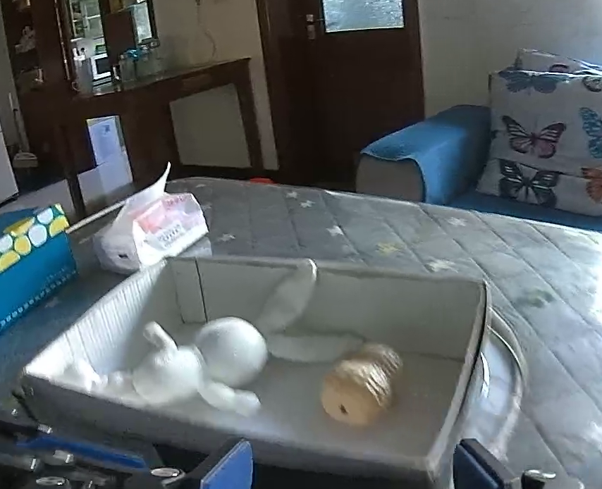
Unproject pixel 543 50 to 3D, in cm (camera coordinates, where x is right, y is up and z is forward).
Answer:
(88.5, 76.8, 174.4)

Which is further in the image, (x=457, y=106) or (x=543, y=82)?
(x=457, y=106)

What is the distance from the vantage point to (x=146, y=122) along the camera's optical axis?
309.7 centimetres

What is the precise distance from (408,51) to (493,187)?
0.842m

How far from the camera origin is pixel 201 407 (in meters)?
0.339

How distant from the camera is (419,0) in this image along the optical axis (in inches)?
77.33

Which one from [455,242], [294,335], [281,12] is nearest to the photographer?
[294,335]

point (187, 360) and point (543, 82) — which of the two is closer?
point (187, 360)

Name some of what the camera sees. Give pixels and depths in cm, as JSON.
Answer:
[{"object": "tan ribbed round toy", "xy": [361, 384], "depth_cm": 31.4}]

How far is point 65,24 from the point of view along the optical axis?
381.9 cm

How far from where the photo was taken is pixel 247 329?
368mm

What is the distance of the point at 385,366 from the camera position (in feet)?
1.102

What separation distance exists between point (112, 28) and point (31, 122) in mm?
1408

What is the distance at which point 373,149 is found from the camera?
4.768ft

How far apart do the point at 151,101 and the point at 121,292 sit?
2.110 m

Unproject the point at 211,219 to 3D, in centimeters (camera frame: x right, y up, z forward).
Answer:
(-12.6, 3.7, 73.8)

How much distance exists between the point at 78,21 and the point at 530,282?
14.706ft

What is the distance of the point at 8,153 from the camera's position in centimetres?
413.4
